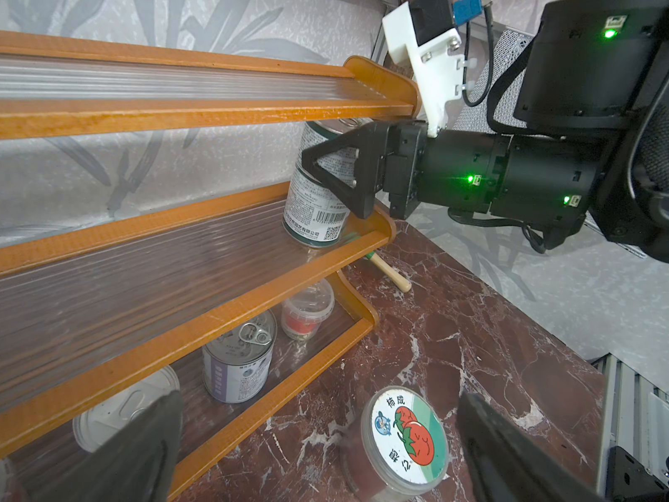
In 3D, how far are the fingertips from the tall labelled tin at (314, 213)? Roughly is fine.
That's about 20 cm.

